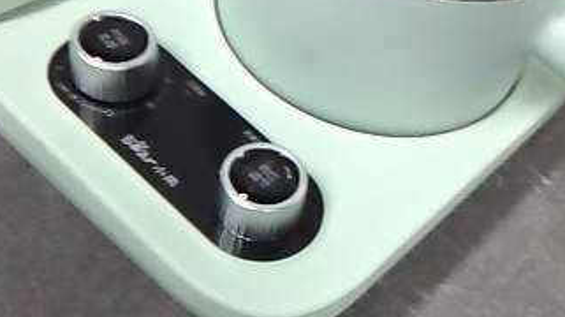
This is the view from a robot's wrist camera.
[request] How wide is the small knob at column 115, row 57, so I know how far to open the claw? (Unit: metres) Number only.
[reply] 0.033
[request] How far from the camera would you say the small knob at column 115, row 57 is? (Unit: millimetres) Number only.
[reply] 308
